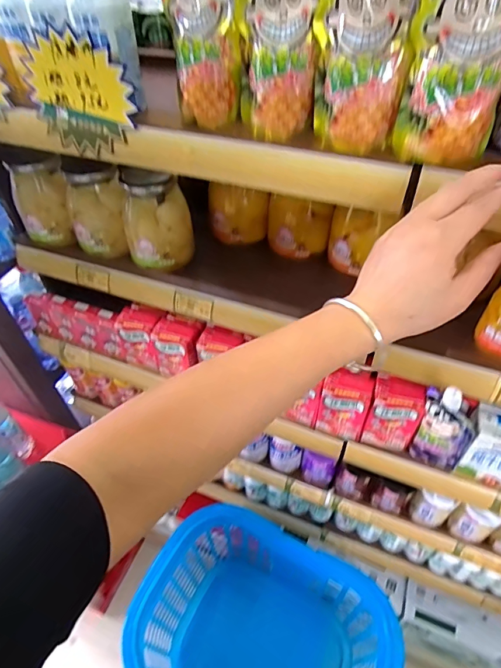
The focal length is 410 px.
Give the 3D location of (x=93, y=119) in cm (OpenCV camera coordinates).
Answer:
(-17.3, -23.6, 45.3)

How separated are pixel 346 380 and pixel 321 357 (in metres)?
0.29

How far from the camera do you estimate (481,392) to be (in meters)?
0.50

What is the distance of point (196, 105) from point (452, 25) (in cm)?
23.4

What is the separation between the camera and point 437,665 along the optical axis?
1.49m

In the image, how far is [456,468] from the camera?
1.865 ft

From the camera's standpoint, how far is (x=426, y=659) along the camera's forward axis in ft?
5.01

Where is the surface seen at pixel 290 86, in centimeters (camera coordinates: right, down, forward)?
(3.7, -22.6, 37.8)

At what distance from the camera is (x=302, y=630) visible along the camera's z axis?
2.789ft

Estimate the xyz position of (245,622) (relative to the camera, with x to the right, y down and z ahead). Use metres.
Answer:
(-0.010, 0.608, 0.868)

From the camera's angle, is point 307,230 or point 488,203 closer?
point 488,203

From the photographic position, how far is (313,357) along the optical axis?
0.29 meters

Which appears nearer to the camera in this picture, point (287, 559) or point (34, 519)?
point (34, 519)

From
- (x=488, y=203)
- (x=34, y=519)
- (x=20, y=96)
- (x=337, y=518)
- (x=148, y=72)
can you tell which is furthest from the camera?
(x=337, y=518)

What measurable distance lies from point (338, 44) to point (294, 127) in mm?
80

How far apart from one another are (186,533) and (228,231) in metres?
0.55

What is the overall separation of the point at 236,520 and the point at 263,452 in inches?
5.85

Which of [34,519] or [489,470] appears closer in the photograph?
[34,519]

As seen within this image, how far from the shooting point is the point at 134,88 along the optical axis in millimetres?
425

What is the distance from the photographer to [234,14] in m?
0.37

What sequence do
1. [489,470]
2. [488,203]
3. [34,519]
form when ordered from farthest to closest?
[489,470] → [488,203] → [34,519]

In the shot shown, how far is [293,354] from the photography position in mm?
287
